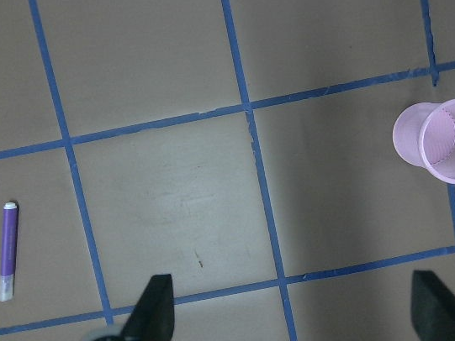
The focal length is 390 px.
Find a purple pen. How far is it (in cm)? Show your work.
Location: (9, 210)
Opposite edges: (6, 300), (11, 203)
Size in the image = sqrt((11 - 6)**2 + (300 - 203)**2) = 97 px
Physical size ~ 13.6 cm
Distance = focal length * physical size / size in the image = 390 * 13.6 / 97 = 54.7 cm
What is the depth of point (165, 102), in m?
0.504
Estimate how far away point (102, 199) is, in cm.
51.8
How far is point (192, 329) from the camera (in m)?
0.534
